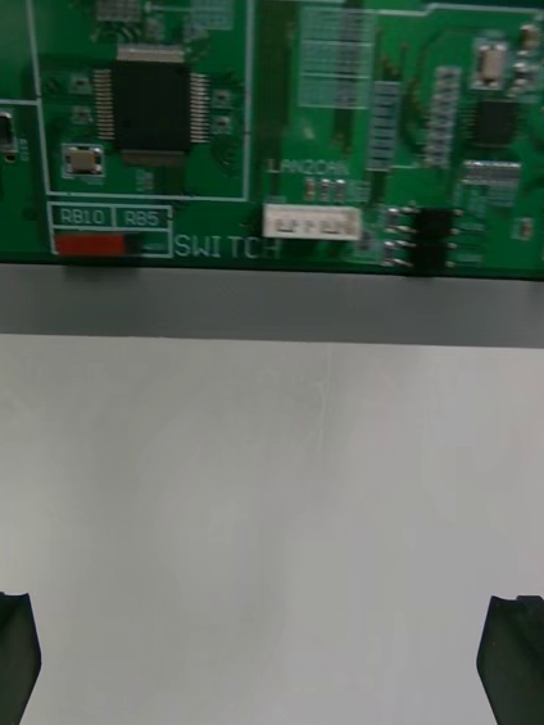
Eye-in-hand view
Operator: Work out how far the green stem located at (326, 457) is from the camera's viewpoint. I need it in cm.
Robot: not found
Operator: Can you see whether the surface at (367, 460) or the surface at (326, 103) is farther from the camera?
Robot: the surface at (367, 460)
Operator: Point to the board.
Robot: (273, 108)
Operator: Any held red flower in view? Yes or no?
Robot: no
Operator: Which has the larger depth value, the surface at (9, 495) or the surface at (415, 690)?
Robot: the surface at (415, 690)
